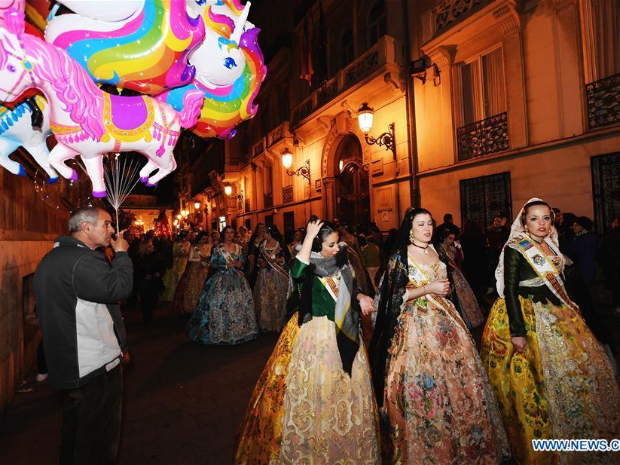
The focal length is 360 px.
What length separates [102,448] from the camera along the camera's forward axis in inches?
99.0

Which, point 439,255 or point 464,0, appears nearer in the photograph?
point 439,255

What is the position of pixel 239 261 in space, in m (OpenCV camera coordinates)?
(-1.29, 0.54, 6.64)

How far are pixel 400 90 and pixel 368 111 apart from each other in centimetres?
151

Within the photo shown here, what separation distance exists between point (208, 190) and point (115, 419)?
32.3m

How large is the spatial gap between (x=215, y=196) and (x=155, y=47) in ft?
102

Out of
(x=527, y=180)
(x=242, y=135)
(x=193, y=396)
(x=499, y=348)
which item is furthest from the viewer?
(x=242, y=135)

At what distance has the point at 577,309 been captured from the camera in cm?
294

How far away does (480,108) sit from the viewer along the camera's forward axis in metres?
9.34

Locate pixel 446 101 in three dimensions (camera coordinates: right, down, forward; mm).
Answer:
(3754, -3606, 9895)

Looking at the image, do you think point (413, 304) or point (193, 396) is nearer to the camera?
point (413, 304)

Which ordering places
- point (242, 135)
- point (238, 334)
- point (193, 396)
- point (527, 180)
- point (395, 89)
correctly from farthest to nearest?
point (242, 135) → point (395, 89) → point (527, 180) → point (238, 334) → point (193, 396)

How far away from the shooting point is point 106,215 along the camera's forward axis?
2.66 meters

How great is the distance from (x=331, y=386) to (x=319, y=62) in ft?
44.2

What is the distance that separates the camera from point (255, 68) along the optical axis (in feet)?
9.85

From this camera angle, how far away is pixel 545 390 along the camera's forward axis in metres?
2.70

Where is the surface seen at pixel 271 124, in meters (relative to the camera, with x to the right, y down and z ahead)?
(-2.23, -6.25, 20.94)

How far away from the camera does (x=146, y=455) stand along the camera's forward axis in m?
3.15

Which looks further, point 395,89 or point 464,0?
point 395,89

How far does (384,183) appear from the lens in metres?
11.8

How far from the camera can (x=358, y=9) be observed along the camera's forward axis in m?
13.0

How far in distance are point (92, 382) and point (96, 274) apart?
29.8 inches

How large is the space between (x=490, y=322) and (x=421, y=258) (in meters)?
0.88
